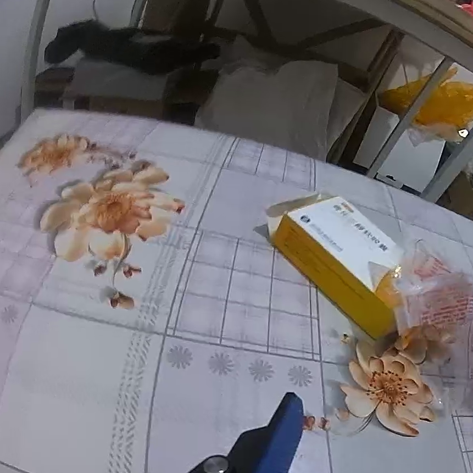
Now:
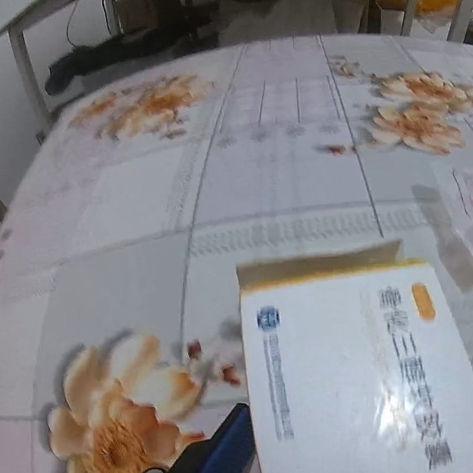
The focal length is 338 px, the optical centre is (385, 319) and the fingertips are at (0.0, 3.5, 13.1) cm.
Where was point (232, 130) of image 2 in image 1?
[189, 333]
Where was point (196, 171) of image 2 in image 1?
[144, 399]
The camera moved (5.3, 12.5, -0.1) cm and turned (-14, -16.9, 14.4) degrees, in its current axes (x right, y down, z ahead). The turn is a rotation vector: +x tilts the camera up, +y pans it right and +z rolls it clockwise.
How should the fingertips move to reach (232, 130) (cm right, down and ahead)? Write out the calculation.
Match in image 1: (189, 333)
Lens distortion: too large to triangulate
Depth by eye ≈ 20.5 cm
Right of the camera ≈ -11.4 cm
Down from the camera ≈ -14.1 cm
From the fingertips = (right, down, depth) - fingertips = (-11.4, -14.1, 20.5) - (0.0, 3.5, 13.1) = (-11.4, -17.6, 7.4) cm
Between the fingers? no
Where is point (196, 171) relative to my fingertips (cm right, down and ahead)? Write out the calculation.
Match in image 1: (144, 399)
Lens distortion: too large to triangulate
Depth by eye ≈ 18.0 cm
Right of the camera ≈ -12.3 cm
Down from the camera ≈ -9.6 cm
From the fingertips = (right, down, depth) - fingertips = (-12.3, -9.6, 18.0) - (0.0, 3.5, 13.1) = (-12.3, -13.1, 4.9) cm
Between the fingers? no
